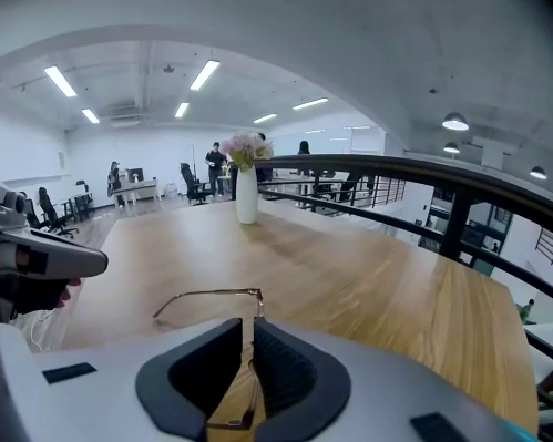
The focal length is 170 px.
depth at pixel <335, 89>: 207.8 centimetres
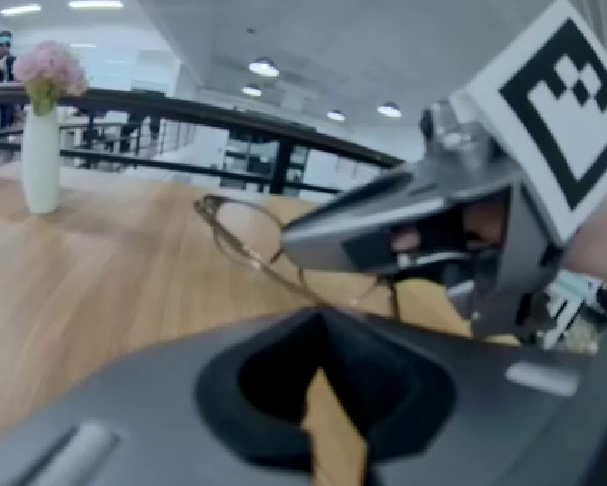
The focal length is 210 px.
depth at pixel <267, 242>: 41.4 centimetres
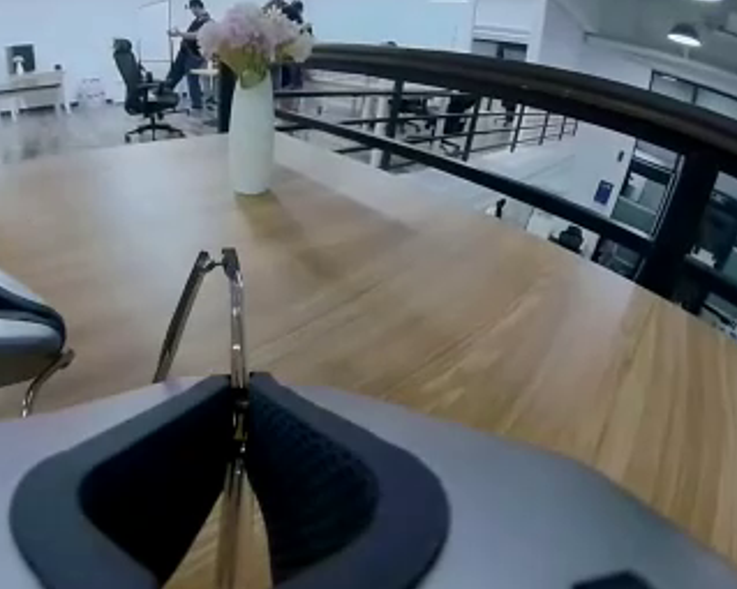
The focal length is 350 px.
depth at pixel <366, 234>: 48.0 centimetres
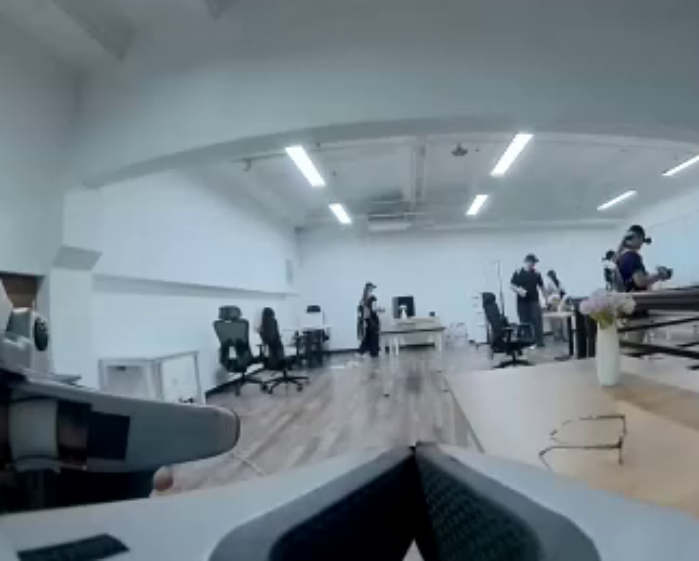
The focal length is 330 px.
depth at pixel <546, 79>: 161.8 centimetres
